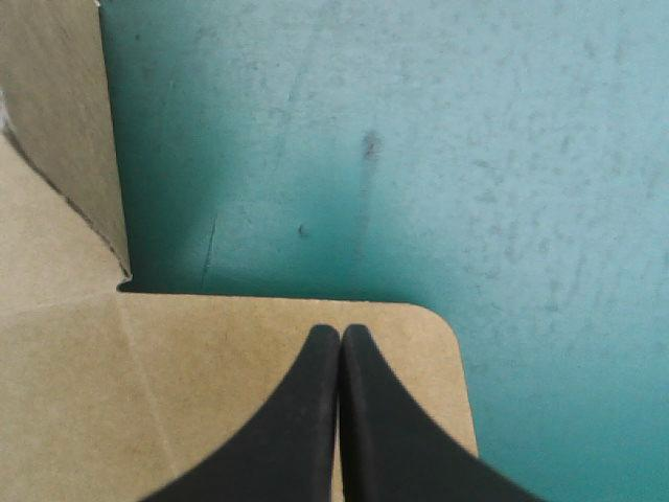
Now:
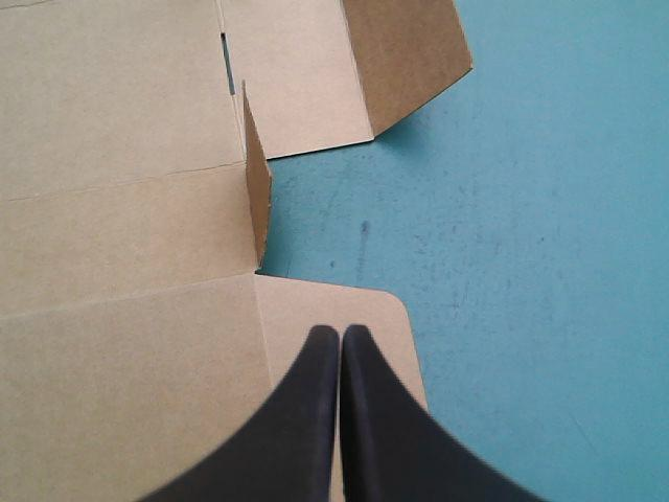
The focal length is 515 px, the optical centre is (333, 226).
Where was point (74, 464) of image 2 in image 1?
out of view
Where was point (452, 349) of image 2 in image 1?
[539, 392]
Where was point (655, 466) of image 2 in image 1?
out of view
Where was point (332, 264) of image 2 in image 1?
[302, 230]
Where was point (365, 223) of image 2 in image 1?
[371, 135]
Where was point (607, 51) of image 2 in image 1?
out of view
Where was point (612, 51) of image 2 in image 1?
out of view
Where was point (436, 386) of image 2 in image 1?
[504, 457]
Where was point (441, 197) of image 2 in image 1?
[543, 67]
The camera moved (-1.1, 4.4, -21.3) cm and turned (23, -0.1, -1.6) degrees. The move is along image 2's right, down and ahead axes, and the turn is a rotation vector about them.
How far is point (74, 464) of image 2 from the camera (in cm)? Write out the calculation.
Match in image 1: out of view, so can't triangulate
Depth by eye: about 33.8 cm
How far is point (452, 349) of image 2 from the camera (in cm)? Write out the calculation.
Match in image 1: (539, 392)
Lens distortion: small
Corrected for the turn = (539, 392) rotated by (-23, 0.1, 1.6) degrees = (585, 680)
Shift in y = 680 - 349 = 331 px
Pixels from centre = 680 - 226 = 454 px
Depth = (focal length * move down - pixels from centre * move ahead) / shift = (515 * 4.4 - 454 * (-21.3)) / 331 = (2266 - (-9670.2)) / 331 = 11936.2 / 331 = 36.1 cm
